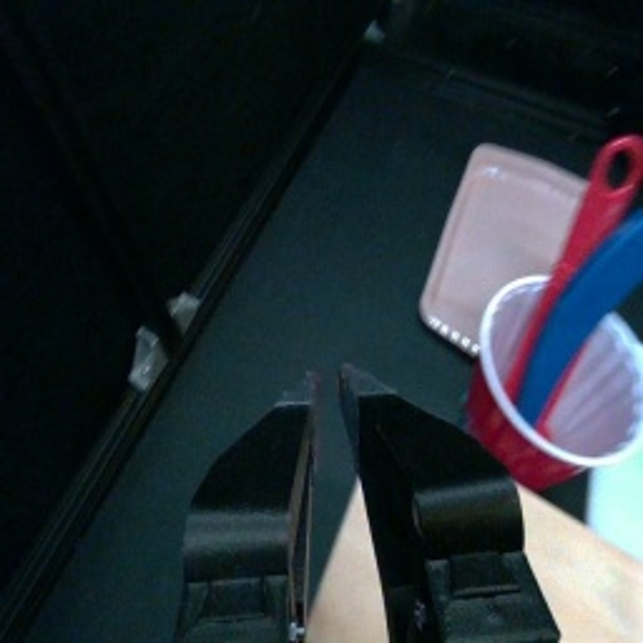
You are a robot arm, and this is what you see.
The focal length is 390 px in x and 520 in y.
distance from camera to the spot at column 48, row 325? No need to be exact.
Roughly 26 cm.
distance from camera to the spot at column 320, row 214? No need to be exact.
Roughly 42 cm.
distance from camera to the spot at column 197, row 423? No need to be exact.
Roughly 34 cm.
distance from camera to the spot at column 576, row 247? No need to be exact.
Roughly 25 cm.
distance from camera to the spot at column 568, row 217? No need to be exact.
Roughly 41 cm.
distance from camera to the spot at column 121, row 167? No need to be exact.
Roughly 27 cm.
